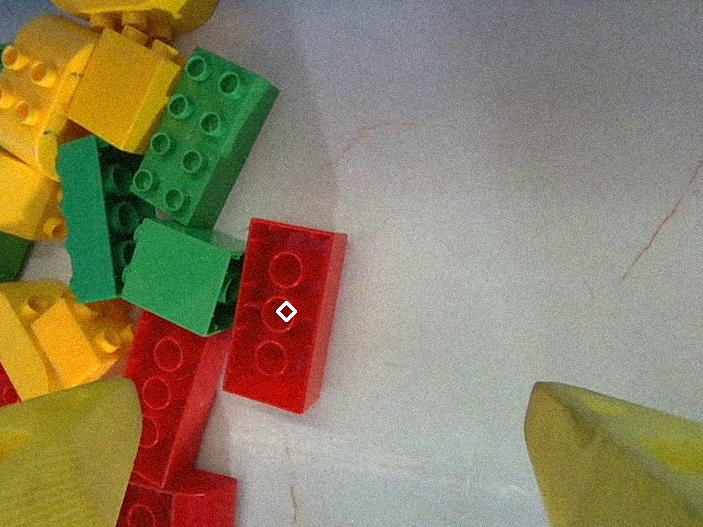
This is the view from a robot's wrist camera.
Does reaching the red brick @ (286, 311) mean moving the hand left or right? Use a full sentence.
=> For alignment with the red brick @ (286, 311), the direction of travel is left.
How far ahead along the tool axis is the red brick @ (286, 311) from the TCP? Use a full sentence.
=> The approach depth from the fingertips to the red brick @ (286, 311) is about 0.075 metres.
